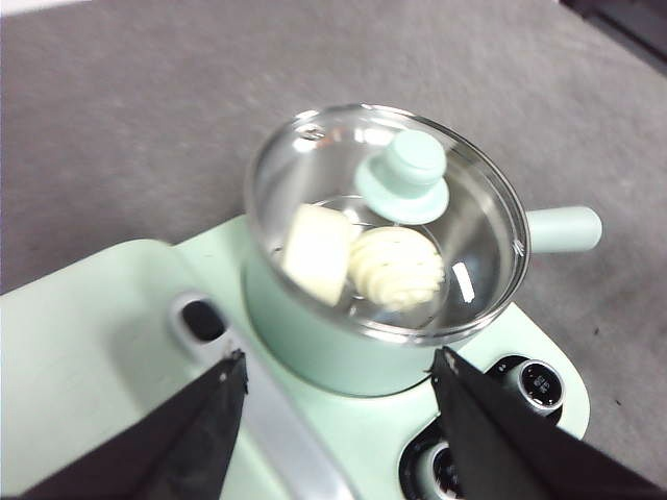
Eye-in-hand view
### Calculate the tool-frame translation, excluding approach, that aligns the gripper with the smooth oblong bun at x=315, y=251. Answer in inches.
0.6 in left / 0.8 in down

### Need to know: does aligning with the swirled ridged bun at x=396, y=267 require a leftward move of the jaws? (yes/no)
No

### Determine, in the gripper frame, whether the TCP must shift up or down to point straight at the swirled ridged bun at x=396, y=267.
Down

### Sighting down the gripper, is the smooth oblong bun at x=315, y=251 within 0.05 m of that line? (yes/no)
Yes

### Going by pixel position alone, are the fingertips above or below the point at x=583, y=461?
Above

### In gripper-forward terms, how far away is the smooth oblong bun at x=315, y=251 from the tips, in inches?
5.5 in

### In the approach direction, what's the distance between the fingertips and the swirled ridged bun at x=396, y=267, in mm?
145 mm

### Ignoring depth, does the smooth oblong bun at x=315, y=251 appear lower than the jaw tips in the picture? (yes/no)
No

